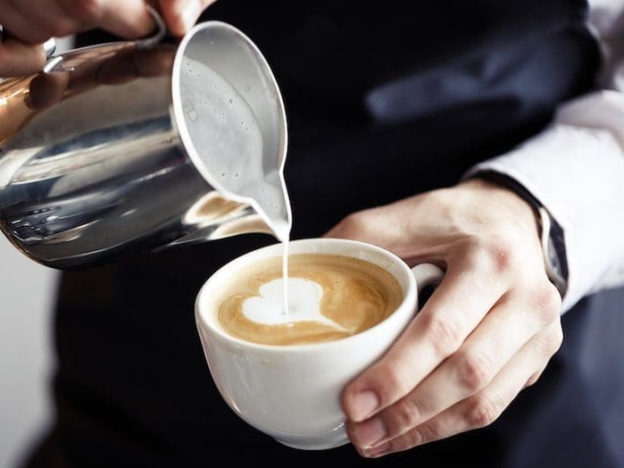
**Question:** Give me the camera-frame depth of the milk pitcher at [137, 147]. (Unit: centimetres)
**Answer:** 43.8 cm

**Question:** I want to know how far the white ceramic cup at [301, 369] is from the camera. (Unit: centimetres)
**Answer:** 44.0 cm

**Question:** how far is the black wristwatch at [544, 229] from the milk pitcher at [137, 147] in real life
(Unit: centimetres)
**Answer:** 21.6 cm

